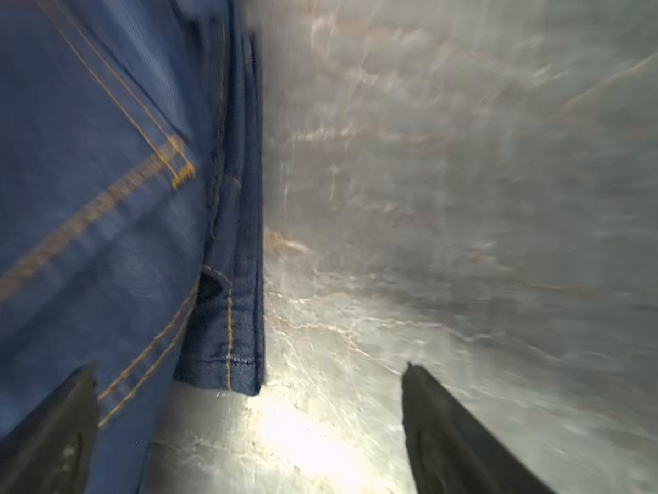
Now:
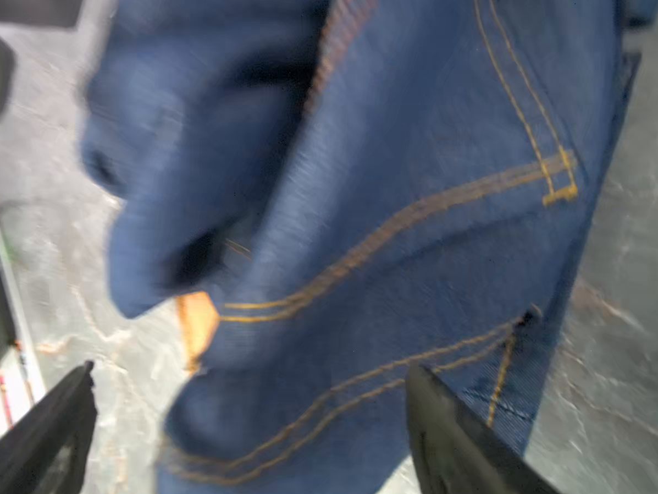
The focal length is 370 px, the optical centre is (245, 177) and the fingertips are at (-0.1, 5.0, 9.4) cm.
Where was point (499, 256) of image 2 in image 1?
[163, 245]
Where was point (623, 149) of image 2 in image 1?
[267, 111]
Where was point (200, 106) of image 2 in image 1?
out of view
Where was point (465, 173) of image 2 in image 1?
[91, 189]
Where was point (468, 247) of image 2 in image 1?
[135, 251]
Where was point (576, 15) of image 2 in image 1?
[131, 28]
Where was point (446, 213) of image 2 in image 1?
[87, 232]
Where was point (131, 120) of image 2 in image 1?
out of view
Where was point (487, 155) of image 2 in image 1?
[107, 165]
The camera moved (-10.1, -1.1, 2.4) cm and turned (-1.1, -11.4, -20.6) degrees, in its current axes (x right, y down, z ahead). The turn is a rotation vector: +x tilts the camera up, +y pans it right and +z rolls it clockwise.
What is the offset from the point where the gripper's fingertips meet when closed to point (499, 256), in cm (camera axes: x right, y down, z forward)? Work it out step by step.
Same point in image 1: (163, 245)
Lens distortion: small
Without the rotation = (163, 245) rotated by (1.1, 11.4, 20.6) degrees = (220, 217)
Parallax in x = 220 - 499 = -279 px
Pixels from centre = 220 - 245 = -25 px
Depth = (focal length · move right - pixels from centre · move ahead) / parallax = (370 · (-10.1) - (-25) · 2.4) / (-279) = (-3737 - (-60)) / (-279) = -3677 / (-279) = 13.2 cm
Right of the camera ≈ 9.1 cm
Down from the camera ≈ 2.6 cm
From the fingertips = (right, down, depth) - fingertips = (9.1, 2.6, 13.2) - (-0.1, 5.0, 9.4) = (9.2, -2.4, 3.8) cm
If I closed now, would that point be between the fingertips? no
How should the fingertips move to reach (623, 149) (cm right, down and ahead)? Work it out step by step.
Same point in image 1: (267, 111)
Lens distortion: small
Without the rotation = (267, 111) rotated by (1.1, 11.4, 20.6) degrees = (366, 127)
Parallax in x = 366 - 623 = -257 px
Pixels from centre = 366 - 245 = 121 px
Depth = (focal length · move right - pixels from centre · move ahead) / parallax = (370 · (-10.1) - 121 · 2.4) / (-257) = (-3737 - 290.4) / (-257) = -4027.4 / (-257) = 15.7 cm
Right of the camera = (x - centre x) · depth / focal length = (623 - 245) · 15.7 / 370 = 16.0 cm
Down from the camera = (y - centre y) · depth / focal length = (149 - 177) · 15.7 / 370 = -1.2 cm
From the fingertips = (right, down, depth) - fingertips = (16.0, -1.2, 15.7) - (-0.1, 5.0, 9.4) = (16.1, -6.2, 6.3) cm
If I closed now, would that point be between the fingertips? no
